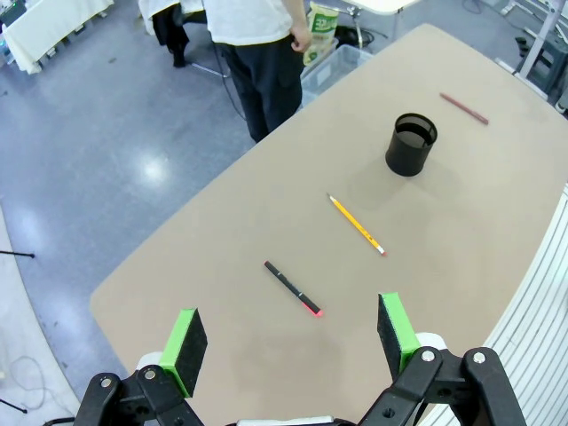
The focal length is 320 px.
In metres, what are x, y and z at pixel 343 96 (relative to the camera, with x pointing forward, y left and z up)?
(0.713, -0.133, 0.287)

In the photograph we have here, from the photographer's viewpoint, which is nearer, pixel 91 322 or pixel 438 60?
pixel 438 60

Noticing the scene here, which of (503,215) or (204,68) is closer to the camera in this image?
(503,215)

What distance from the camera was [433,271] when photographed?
0.538 m

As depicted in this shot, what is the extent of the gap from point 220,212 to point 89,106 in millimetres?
2304

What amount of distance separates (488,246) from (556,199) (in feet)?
0.844

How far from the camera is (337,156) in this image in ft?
2.128

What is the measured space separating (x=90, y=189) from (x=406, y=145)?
197.3 centimetres

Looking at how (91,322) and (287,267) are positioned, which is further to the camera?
(91,322)

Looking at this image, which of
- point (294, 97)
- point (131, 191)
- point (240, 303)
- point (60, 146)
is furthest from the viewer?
point (60, 146)

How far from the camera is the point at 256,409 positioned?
0.472 metres

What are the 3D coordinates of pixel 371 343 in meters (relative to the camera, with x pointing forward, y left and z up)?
(0.501, -0.142, -0.208)

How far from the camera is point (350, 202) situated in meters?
0.605

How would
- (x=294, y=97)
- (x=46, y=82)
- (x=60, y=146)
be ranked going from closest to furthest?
(x=294, y=97)
(x=60, y=146)
(x=46, y=82)

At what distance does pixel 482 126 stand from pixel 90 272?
1935mm

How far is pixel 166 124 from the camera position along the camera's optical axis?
1956 millimetres

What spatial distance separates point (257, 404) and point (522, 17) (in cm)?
406.9

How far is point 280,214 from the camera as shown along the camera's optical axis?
60.9 cm

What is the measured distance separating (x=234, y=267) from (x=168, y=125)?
1685 millimetres

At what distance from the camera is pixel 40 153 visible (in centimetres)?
203.3

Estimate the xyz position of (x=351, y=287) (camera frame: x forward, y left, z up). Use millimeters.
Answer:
(543, -112, -118)

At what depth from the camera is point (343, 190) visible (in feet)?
2.023

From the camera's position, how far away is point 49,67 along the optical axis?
8.373 ft
